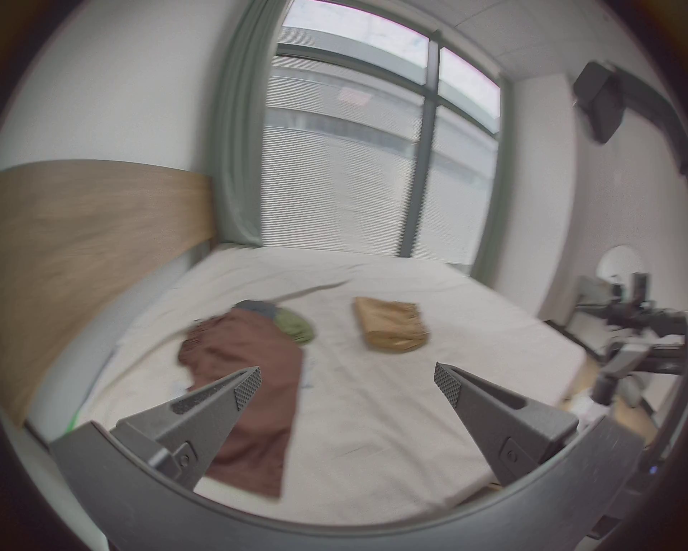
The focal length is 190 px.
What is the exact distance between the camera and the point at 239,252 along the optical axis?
109.2 centimetres

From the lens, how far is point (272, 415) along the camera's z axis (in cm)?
26.8

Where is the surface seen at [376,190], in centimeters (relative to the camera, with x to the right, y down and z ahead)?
(28.4, -72.9, 148.5)

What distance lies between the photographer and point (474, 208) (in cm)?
169.1

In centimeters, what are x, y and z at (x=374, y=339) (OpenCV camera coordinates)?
(9.1, 18.8, 52.8)

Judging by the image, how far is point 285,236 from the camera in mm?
1393

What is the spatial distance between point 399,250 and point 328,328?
1381mm

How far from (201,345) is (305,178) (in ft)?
4.233

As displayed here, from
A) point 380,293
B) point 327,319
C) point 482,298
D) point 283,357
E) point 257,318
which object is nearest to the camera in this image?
point 283,357

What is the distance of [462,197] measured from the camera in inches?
63.81

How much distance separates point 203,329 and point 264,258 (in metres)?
0.725

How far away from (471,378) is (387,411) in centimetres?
36.8

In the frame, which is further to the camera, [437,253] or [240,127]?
[437,253]

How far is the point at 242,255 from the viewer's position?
3.433 feet

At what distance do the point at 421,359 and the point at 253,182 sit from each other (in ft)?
4.434

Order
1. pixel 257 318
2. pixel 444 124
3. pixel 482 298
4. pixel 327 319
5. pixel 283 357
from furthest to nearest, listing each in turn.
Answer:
pixel 444 124, pixel 482 298, pixel 327 319, pixel 257 318, pixel 283 357

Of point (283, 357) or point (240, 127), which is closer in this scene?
point (283, 357)

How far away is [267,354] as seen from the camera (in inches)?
15.04

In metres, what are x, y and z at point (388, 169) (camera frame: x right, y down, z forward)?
(0.385, -0.918, 1.442)

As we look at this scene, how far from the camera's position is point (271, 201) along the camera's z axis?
1260 millimetres

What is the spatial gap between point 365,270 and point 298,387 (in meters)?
0.873

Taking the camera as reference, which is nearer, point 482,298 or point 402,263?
point 482,298

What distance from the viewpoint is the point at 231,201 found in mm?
1051
